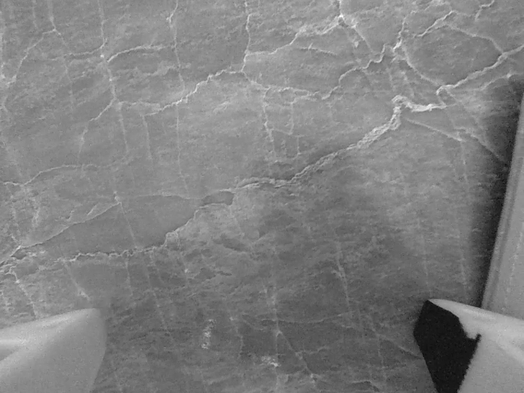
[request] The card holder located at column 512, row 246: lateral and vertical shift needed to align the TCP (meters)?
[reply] right 0.070 m / up 0.021 m
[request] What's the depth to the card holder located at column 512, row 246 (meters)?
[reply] 0.089 m
